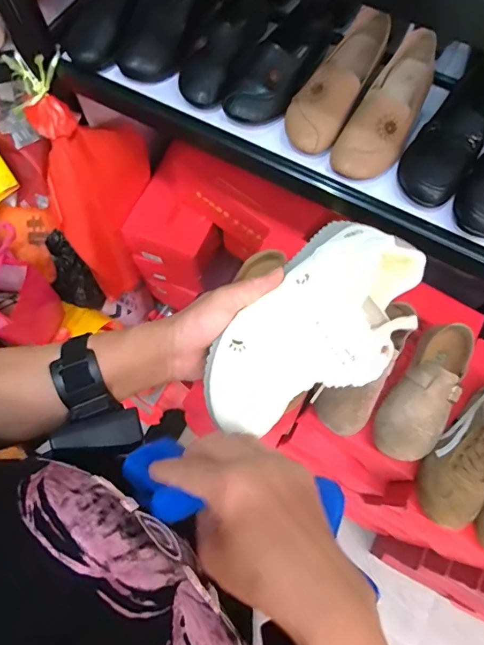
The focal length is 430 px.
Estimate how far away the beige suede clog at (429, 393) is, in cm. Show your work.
Endpoints: (467, 326), (389, 458)
Real span ≈ 22.2 cm
Span in pixels = sqrt((467 - 389)^2 + (458 - 326)^2) = 153 px
Depth = focal length * real span / span in pixels = 430 * 22.2 / 153 = 62.4 cm
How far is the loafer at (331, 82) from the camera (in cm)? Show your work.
Endpoints: (378, 12), (295, 150)
Real span ≈ 23.2 cm
Span in pixels = sqrt((378 - 295)^2 + (150 - 12)^2) = 161 px
Depth = focal length * real span / span in pixels = 430 * 23.2 / 161 = 62.0 cm
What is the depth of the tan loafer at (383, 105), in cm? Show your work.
Endpoints: (433, 31), (343, 177)
Real span ≈ 23.8 cm
Span in pixels = sqrt((433 - 343)^2 + (177 - 31)^2) = 172 px
Depth = focal length * real span / span in pixels = 430 * 23.8 / 172 = 59.5 cm
